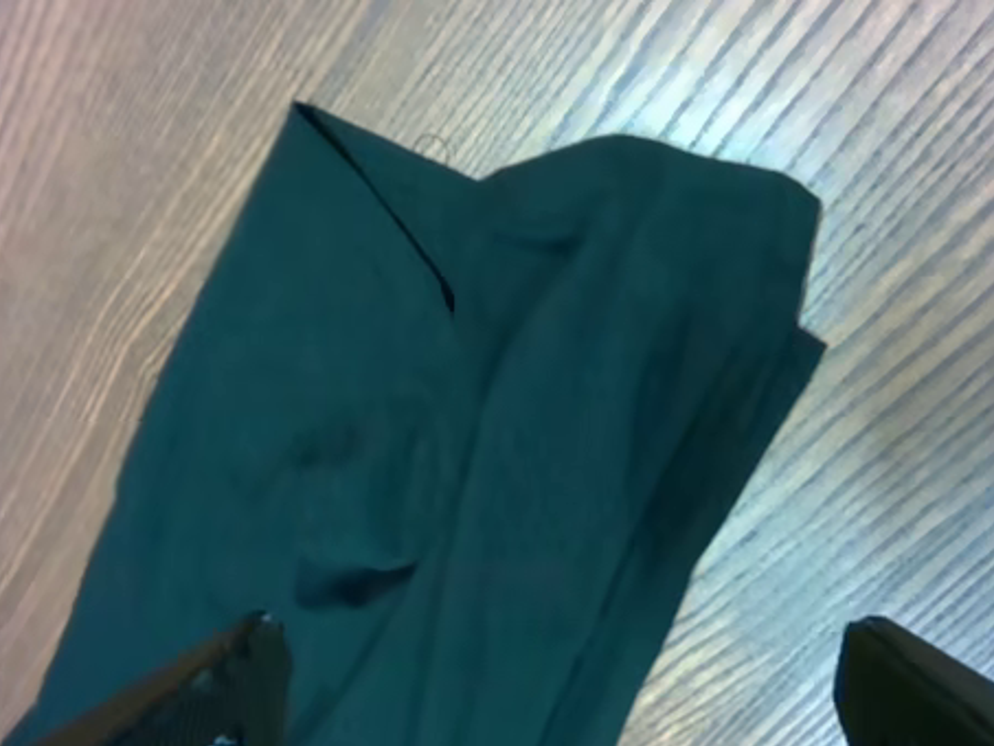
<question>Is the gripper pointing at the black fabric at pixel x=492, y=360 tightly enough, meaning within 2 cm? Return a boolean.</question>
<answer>False</answer>
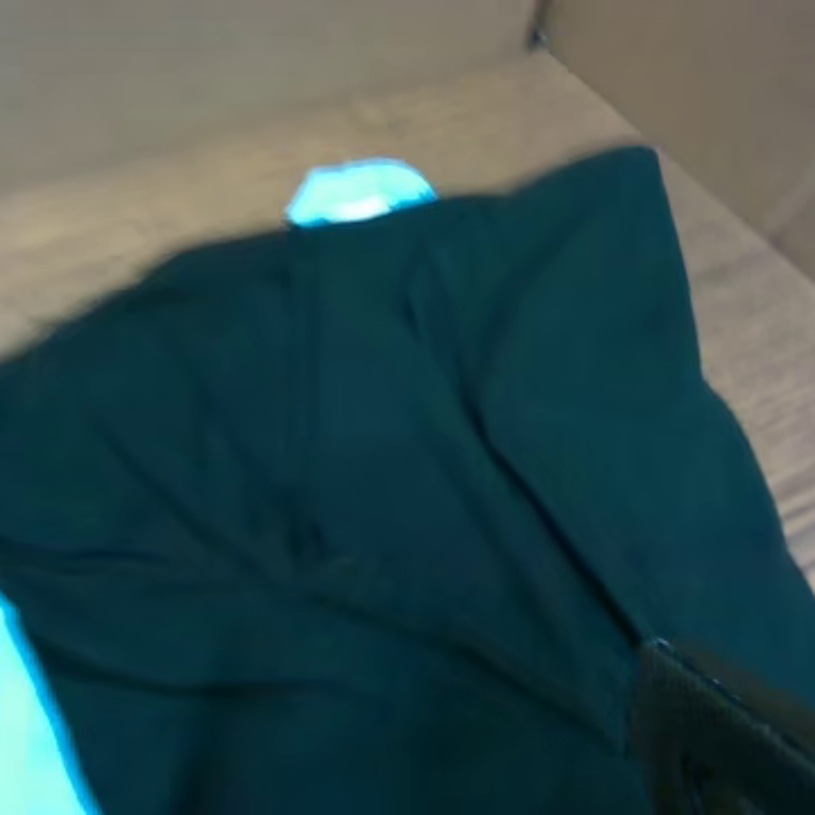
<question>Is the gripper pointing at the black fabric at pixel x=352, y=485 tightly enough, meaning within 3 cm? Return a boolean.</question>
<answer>False</answer>
